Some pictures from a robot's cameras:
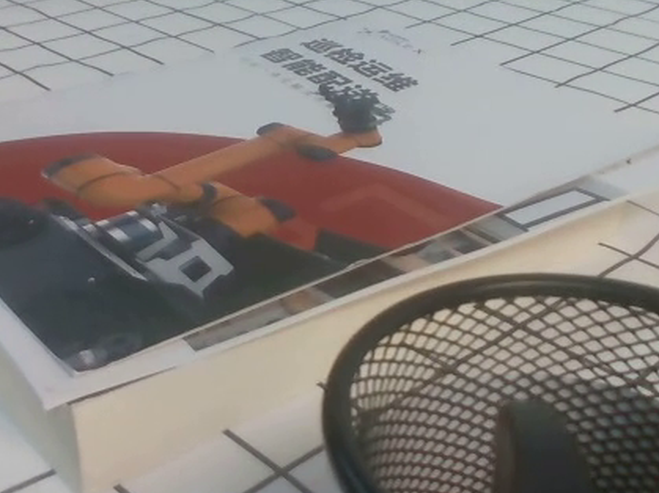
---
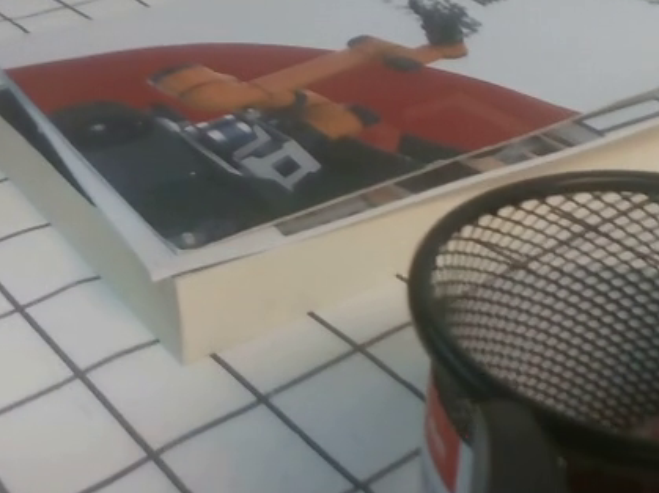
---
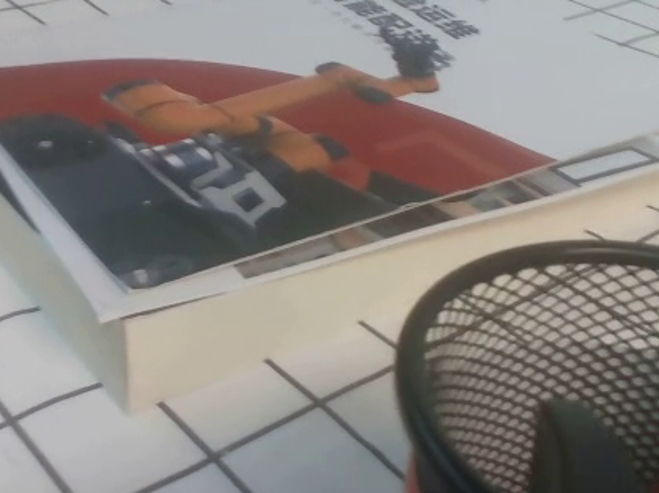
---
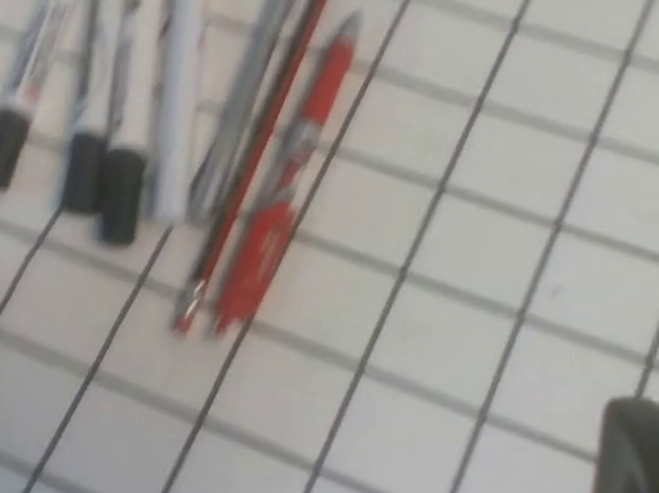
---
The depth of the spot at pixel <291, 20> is 421 mm.
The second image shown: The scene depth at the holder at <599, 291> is 226 mm.
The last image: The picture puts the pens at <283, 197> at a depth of 380 mm.
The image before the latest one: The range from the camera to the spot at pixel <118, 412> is 285 mm.
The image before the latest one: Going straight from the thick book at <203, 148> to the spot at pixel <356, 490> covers 149 mm.
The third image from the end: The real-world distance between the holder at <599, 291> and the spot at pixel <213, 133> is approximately 191 mm.
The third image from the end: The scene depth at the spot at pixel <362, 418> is 289 mm.
